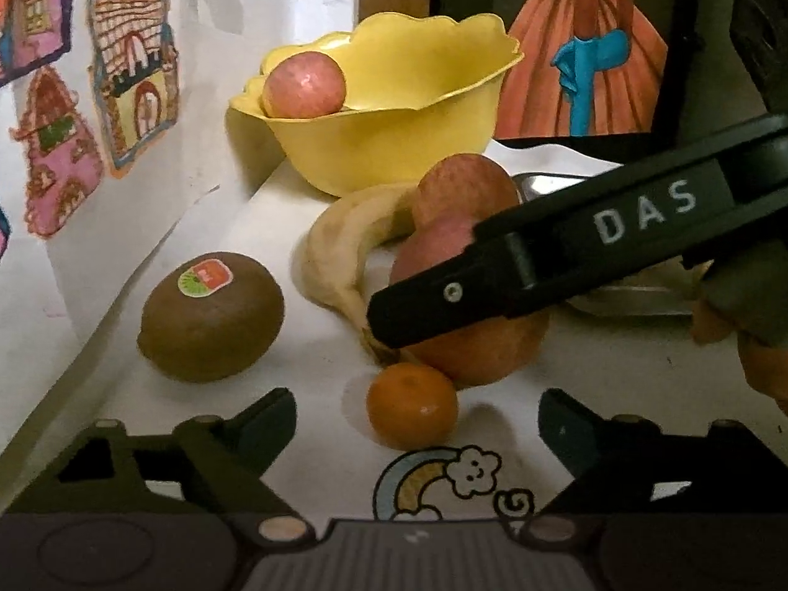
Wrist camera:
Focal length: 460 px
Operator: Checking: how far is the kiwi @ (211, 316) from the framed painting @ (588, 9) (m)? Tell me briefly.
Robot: Approximately 0.911m.
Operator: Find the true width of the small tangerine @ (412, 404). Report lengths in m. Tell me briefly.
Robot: I'd say 0.032m.
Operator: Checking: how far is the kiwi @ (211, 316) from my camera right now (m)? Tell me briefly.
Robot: I'd estimate 0.159m.
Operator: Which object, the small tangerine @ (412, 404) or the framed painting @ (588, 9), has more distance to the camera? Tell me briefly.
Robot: The framed painting sits farther back.
